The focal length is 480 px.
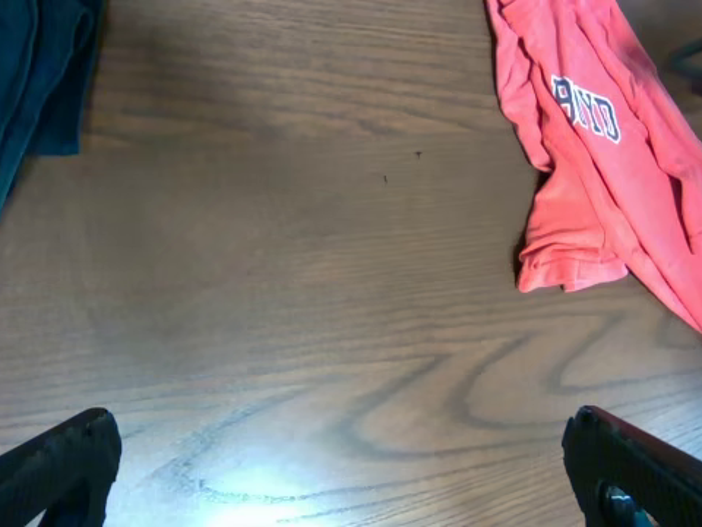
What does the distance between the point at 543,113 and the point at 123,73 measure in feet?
1.157

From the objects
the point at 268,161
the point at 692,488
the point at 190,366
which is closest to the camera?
the point at 692,488

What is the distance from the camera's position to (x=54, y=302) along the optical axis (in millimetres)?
287

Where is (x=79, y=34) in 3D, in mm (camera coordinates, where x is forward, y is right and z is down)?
(266, -155, -130)

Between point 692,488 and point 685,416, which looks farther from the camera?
point 685,416

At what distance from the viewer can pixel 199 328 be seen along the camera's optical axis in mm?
314

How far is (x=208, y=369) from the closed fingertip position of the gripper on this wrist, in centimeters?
23.9

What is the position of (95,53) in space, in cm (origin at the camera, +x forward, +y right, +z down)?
(31.2, -17.0, -14.0)

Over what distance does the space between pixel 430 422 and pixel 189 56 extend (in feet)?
1.058

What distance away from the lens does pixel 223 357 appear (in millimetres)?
317

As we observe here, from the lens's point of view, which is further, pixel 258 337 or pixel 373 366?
pixel 373 366

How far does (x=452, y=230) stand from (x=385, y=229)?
0.198 feet

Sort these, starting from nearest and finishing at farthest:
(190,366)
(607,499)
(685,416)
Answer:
(607,499)
(190,366)
(685,416)

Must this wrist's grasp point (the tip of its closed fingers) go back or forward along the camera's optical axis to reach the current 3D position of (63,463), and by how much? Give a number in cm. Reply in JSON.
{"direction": "back", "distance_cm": 1.9}

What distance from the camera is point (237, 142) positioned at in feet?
1.111

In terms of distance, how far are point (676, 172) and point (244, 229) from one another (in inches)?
16.74

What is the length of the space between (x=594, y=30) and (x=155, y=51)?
413mm

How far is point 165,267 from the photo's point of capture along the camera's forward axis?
12.26 inches

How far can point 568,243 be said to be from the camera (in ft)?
1.373

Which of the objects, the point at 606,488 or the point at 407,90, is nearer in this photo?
the point at 606,488

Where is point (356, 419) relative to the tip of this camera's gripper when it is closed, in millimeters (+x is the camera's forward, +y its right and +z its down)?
(249, 6, 79)

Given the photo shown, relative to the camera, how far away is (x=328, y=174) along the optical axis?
0.360 meters

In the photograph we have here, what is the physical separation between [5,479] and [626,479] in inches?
3.69

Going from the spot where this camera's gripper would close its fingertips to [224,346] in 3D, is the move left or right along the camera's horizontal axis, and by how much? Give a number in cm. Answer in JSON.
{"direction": "left", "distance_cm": 8.3}

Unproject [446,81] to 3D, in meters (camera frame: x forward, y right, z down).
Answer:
(0.409, 0.082, -0.157)

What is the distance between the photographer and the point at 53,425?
0.278m

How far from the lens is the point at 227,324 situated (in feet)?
1.052
